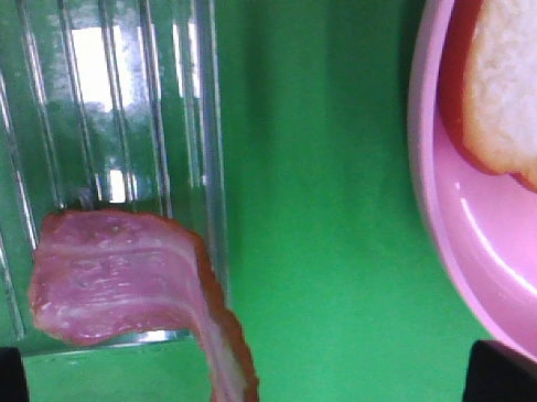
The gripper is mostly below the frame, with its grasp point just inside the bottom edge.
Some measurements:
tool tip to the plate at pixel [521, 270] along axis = 7.2 cm
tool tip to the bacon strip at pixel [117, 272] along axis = 6.5 cm
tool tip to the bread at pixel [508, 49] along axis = 5.3 cm
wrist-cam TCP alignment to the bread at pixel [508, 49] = right 7.1 cm, up 6.8 cm
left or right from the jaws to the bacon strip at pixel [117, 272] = left
